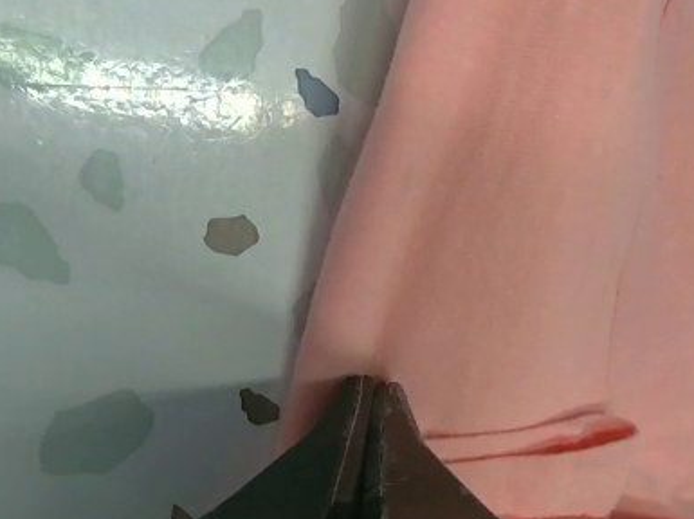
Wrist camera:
<question>Which side of the fingers is the pink fabric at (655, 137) on, and how far over? No need to be exact. Don't use digits.</question>
<answer>right seven centimetres</answer>
<question>Report the distance the pink fabric lies ahead of the fingertips along the gripper's heading. No need to be exact. Don't use digits.</question>
<answer>seven centimetres</answer>
